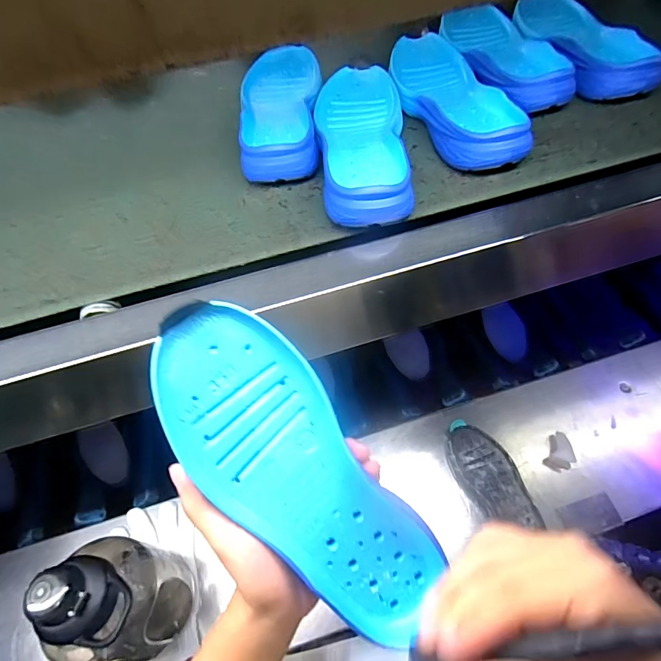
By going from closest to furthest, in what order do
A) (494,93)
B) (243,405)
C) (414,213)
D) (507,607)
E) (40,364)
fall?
(507,607) → (243,405) → (40,364) → (414,213) → (494,93)

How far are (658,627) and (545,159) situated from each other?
38.8 cm

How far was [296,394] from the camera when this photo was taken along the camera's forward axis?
0.258m

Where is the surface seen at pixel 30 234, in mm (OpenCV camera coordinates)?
(-289, -93, 399)

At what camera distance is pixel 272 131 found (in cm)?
42.7

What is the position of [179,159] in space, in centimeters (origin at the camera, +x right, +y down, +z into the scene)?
(-16.4, -18.5, 45.0)

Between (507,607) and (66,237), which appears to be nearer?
(507,607)

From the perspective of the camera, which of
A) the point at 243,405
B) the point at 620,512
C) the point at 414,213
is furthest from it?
the point at 620,512

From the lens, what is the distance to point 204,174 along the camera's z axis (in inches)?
16.93

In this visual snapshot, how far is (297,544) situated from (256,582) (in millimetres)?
30

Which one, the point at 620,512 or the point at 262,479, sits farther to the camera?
the point at 620,512

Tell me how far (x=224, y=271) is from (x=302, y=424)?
6.37 inches

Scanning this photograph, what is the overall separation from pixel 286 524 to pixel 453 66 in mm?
517

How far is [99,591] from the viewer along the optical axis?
0.405m

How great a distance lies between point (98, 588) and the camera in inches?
15.96

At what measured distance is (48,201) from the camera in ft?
1.405

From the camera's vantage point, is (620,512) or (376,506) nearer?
(376,506)

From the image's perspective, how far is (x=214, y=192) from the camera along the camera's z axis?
1.346ft

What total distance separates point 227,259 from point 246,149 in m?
0.113

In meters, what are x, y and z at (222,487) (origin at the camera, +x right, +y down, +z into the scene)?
(-0.063, 0.092, 0.242)

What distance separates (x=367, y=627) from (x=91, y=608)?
0.306m

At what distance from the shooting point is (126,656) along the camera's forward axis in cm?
43.8

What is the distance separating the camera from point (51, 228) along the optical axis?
1.317ft
